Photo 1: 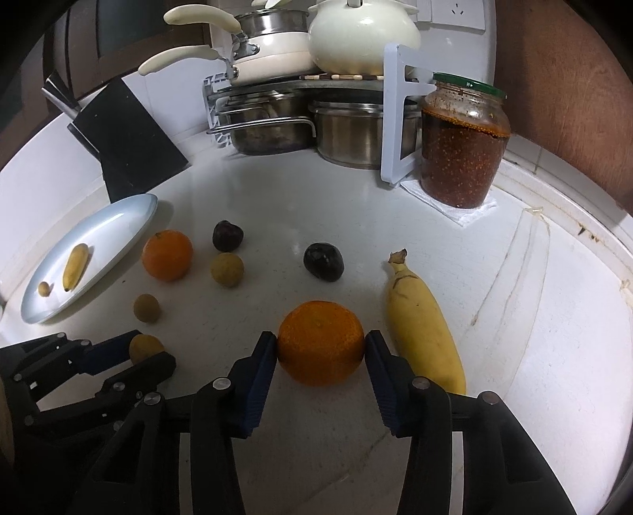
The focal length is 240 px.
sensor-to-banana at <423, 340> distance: 0.117 m
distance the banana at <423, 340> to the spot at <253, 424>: 0.092 m
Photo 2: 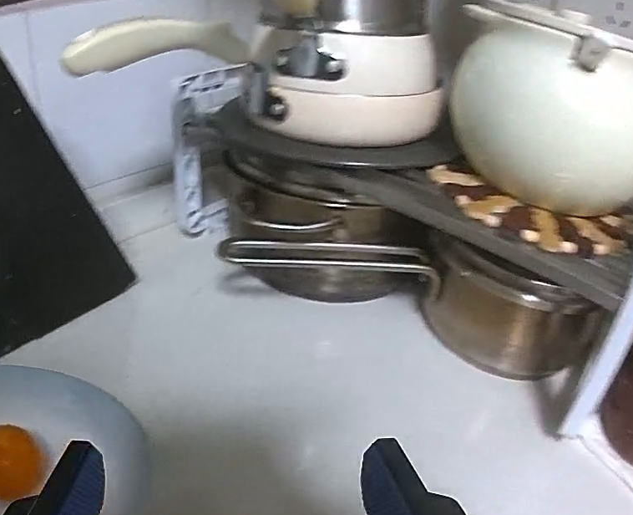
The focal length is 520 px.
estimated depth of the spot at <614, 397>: 0.322 m
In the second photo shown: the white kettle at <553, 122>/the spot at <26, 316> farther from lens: The spot at <26, 316>
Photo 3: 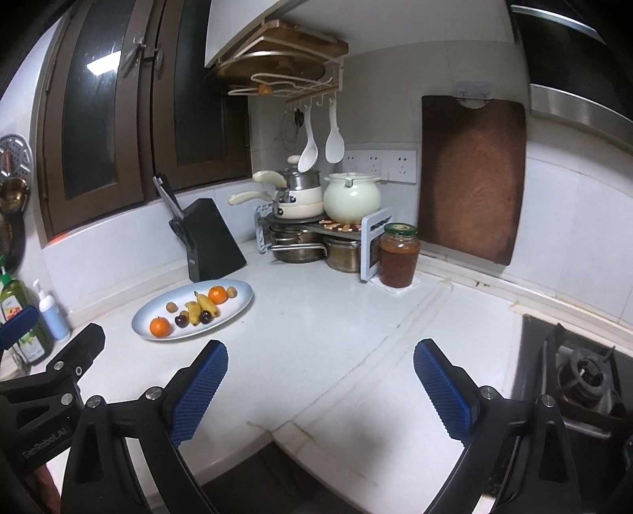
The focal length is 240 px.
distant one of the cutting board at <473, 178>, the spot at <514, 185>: The cutting board at <473, 178>
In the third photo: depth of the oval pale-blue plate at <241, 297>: 0.563 m
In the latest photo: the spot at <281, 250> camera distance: 0.736 m
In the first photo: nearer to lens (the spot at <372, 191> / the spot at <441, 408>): The spot at <441, 408>
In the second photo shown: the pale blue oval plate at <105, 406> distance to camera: 0.291 m
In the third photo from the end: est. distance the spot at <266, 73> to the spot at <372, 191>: 0.258 m
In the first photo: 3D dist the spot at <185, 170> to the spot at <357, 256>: 0.395 m
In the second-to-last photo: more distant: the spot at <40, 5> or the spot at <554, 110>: The spot at <40, 5>
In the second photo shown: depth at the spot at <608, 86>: 0.270 m
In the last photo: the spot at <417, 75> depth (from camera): 0.448 m
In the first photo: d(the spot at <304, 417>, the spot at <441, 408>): 0.080 m
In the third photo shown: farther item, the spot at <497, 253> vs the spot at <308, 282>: The spot at <308, 282>
